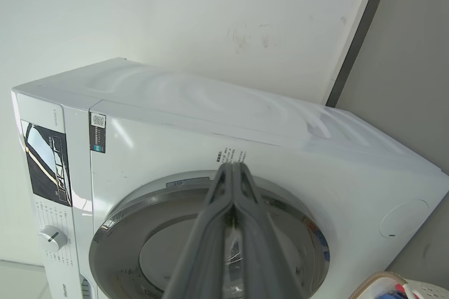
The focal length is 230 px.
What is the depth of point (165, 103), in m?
0.43
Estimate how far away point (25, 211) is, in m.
1.08
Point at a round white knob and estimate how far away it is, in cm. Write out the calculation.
Position in the image: (54, 239)
Opposite edges: (43, 229), (60, 248)
Apparent size = sqrt((60 - 43)^2 + (248 - 229)^2) = 25 px
Actual size: about 5.1 cm
Depth = focal length * actual size / apparent size = 230 * 5.1 / 25 = 46.9 cm
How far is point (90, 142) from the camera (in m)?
0.36
